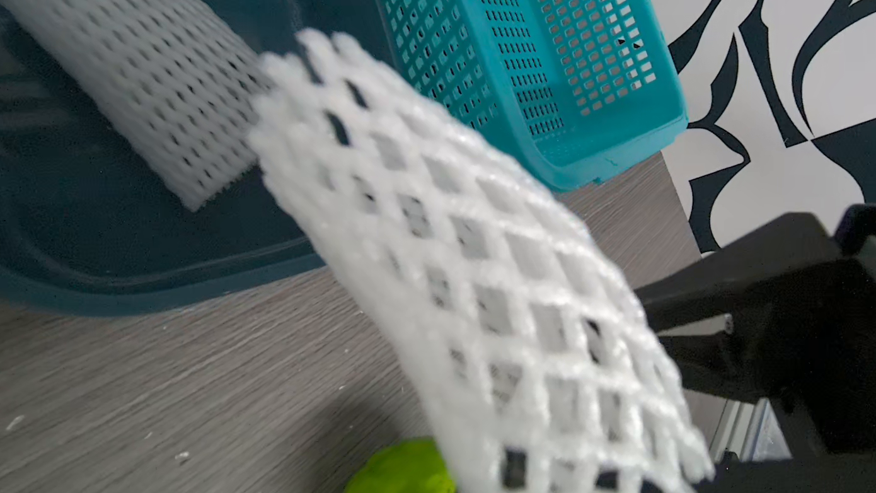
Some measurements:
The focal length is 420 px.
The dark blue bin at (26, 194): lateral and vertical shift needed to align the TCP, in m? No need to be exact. Move 0.17 meters left and 0.02 meters up to align with the dark blue bin.
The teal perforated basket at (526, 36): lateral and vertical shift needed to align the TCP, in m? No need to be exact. Move 0.03 meters right and 0.05 meters up to align with the teal perforated basket.
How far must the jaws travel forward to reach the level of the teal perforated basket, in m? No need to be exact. Roughly 0.39 meters.
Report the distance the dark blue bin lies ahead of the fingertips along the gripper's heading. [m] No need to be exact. Around 0.08 meters to go.
